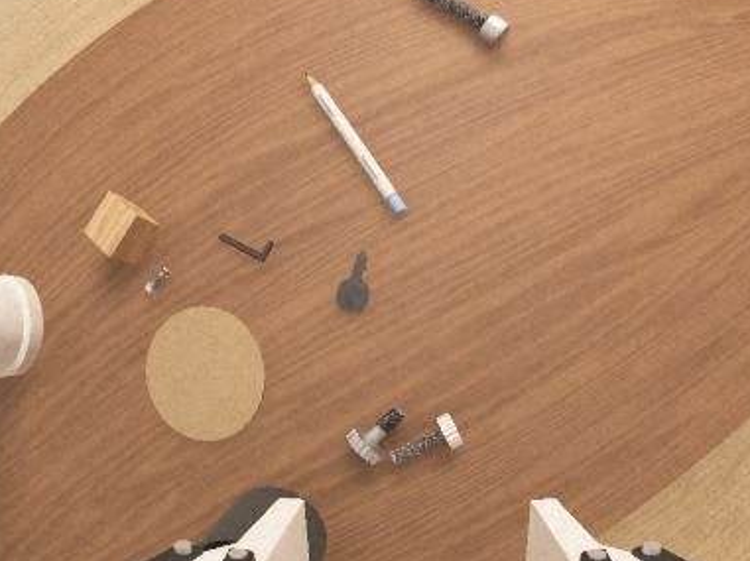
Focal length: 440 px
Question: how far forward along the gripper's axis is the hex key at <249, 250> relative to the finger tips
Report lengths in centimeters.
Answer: Measured along the approach axis, the fingertips are short of the hex key at <249, 250> by 16.6 centimeters.

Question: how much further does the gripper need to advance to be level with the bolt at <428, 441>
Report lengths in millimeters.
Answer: The fingertips would draw even with the bolt at <428, 441> after a forward move of 162 millimeters.

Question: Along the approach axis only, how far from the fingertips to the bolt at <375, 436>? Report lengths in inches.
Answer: The approach-axis offset between the TCP and the bolt at <375, 436> is 6.1 inches.

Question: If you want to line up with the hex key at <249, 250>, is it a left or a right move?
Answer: Relative to the gripper, the hex key at <249, 250> is on the left.

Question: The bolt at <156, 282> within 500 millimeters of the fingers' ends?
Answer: Yes.

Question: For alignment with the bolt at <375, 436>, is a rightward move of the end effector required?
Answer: No.

